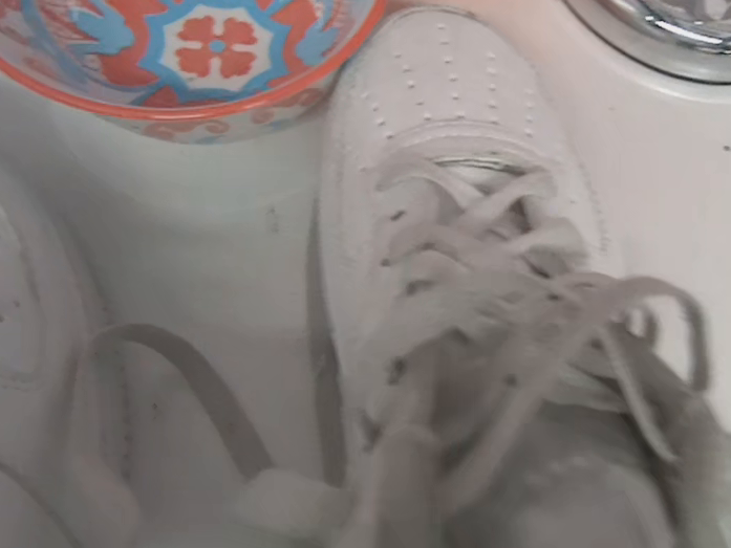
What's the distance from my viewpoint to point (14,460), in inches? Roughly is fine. 7 inches
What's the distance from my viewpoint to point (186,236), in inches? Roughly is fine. 10 inches
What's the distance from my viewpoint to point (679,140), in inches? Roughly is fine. 11 inches
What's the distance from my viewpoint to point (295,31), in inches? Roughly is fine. 11 inches
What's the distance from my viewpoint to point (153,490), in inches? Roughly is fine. 9 inches
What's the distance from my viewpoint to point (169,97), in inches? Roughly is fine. 10 inches
